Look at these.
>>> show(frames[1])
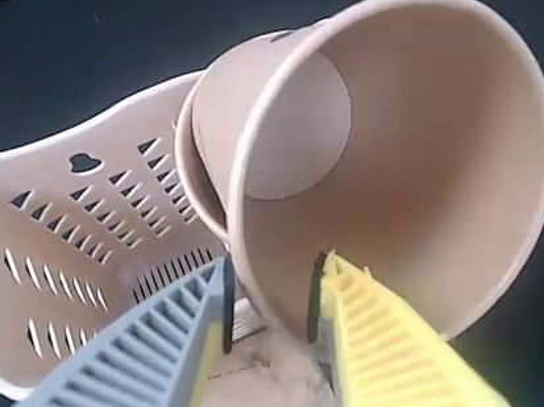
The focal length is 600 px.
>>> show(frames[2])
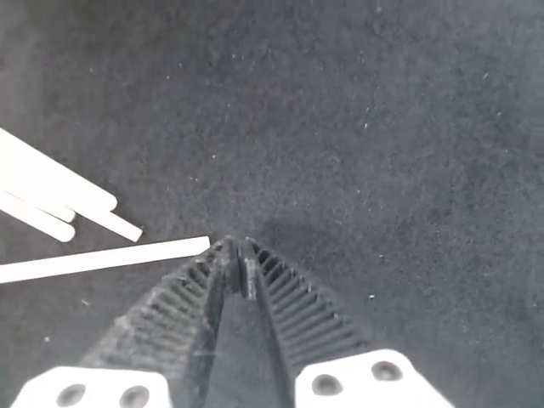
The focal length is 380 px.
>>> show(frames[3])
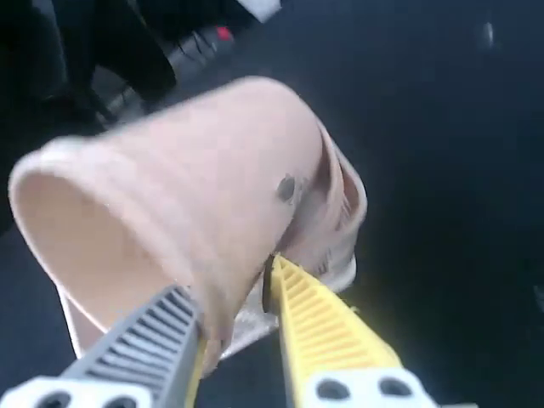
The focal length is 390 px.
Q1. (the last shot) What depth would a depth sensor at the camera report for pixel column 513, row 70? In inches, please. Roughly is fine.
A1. 13

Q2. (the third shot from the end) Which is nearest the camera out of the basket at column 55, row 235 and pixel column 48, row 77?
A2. basket at column 55, row 235

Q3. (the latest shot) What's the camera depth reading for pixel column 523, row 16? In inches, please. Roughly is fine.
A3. 14

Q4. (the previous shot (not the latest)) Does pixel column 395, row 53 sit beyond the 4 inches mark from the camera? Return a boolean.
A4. true

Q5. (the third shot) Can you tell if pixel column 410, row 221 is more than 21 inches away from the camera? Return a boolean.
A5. false

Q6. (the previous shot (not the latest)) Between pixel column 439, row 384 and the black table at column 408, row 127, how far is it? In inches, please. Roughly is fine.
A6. 4

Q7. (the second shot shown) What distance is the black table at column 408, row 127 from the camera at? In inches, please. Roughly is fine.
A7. 6

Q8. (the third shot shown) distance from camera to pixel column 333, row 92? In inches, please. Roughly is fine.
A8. 15

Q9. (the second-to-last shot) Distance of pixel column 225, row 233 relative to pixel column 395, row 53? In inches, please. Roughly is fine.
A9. 4

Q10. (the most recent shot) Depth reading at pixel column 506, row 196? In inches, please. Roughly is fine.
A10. 12

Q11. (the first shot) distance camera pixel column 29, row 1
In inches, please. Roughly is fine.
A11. 16

